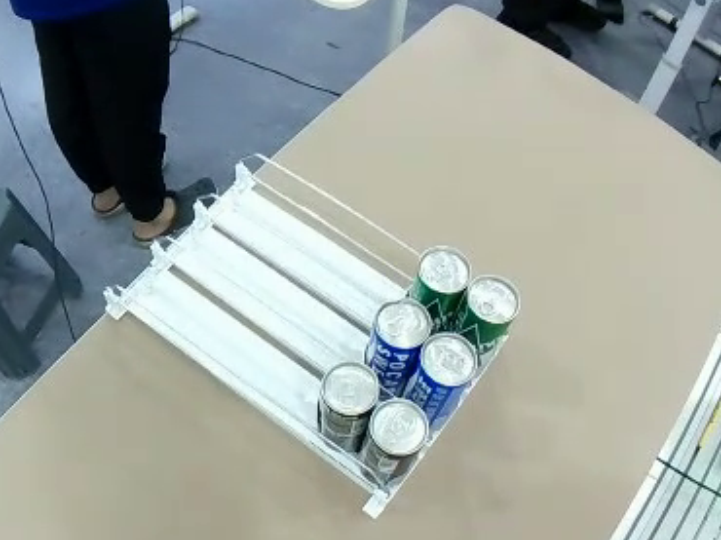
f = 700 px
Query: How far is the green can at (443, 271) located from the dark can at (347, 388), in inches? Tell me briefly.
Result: Around 5.7 inches.
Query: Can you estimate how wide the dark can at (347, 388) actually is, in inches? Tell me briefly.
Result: Around 1.8 inches, I'd say.
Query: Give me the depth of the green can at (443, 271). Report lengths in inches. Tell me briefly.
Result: Its depth is about 25.2 inches.
